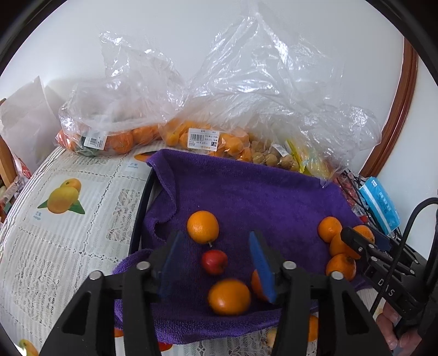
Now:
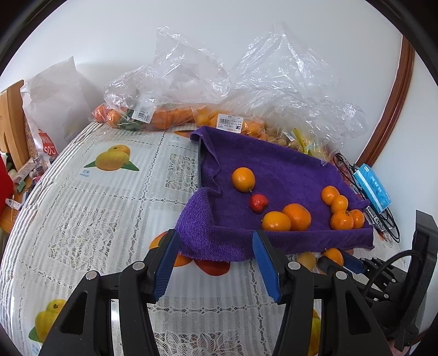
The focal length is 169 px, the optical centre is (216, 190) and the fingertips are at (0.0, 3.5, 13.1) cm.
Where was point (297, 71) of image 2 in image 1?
[279, 62]
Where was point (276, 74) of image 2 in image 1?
[248, 70]
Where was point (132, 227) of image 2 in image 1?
[71, 287]
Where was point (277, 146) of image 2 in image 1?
[262, 167]
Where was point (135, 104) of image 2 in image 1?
[87, 128]
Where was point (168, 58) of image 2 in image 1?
[113, 68]
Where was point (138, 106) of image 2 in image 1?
[90, 130]
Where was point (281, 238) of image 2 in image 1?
[229, 325]
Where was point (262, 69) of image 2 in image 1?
[232, 66]
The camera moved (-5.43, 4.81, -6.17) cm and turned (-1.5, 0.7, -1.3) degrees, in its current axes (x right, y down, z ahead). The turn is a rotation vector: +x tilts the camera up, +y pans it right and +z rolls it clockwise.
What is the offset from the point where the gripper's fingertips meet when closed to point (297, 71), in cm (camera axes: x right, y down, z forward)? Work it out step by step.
In image 1: (279, 62)
Lens distortion: too large to triangulate
Estimated depth ≈ 17.1 cm
Right of the camera ≈ 11.3 cm
Down from the camera ≈ -16.6 cm
Offset = (right, down, depth) − fingertips = (11.3, -16.6, 17.1) − (0.0, 3.5, 13.1) = (11.3, -20.1, 4.0) cm
Between the fingers? no
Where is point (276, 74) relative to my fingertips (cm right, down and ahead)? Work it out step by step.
In image 1: (248, 70)
Lens distortion: too large to triangulate
Estimated depth ≈ 18.7 cm
Right of the camera ≈ 8.6 cm
Down from the camera ≈ -16.4 cm
Offset = (right, down, depth) − fingertips = (8.6, -16.4, 18.7) − (0.0, 3.5, 13.1) = (8.6, -19.9, 5.6) cm
Between the fingers? no
